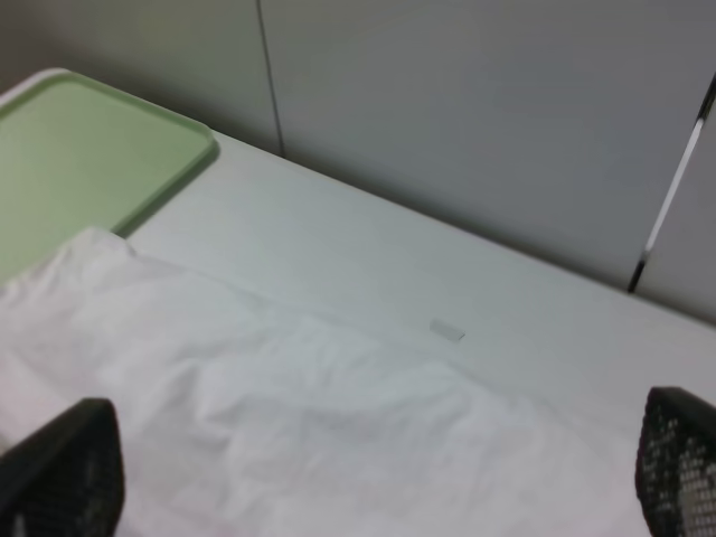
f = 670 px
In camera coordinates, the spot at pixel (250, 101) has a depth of 0.696 m.
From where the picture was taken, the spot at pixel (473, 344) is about 0.547 m away.
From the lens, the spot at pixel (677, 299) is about 0.563 m away.
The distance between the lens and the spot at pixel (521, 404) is 0.507 m.
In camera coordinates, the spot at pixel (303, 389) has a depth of 0.505 m.
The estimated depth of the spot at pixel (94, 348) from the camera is 0.531 m.
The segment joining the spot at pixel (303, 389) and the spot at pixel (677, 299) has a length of 0.317 m.
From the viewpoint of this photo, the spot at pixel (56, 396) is 0.500 m away.
